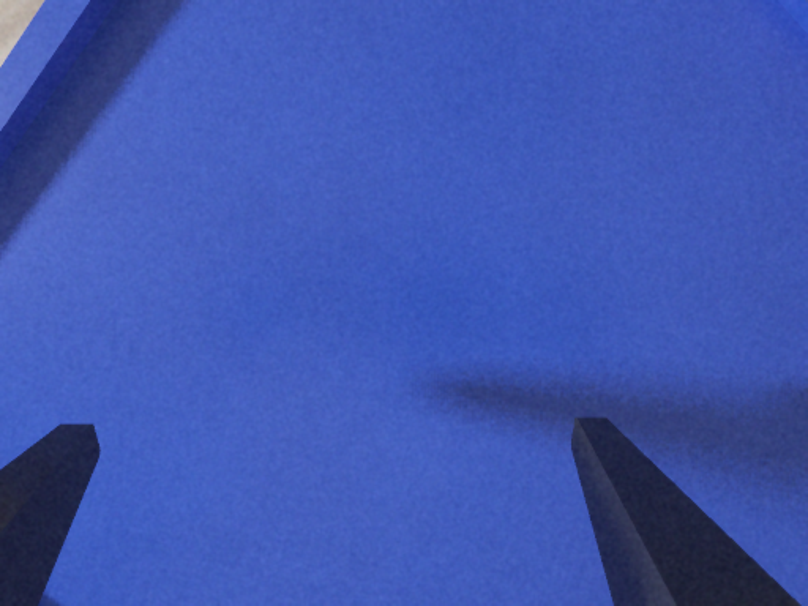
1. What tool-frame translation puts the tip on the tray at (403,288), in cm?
Right 1.3 cm, up 1.5 cm, forward 2.9 cm
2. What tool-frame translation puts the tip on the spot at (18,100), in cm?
Left 6.1 cm, up 5.2 cm, forward 3.7 cm
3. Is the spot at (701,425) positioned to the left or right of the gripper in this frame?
Right
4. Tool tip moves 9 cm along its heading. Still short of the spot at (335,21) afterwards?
No
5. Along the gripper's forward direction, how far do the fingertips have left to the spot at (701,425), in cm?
Around 1.5 cm
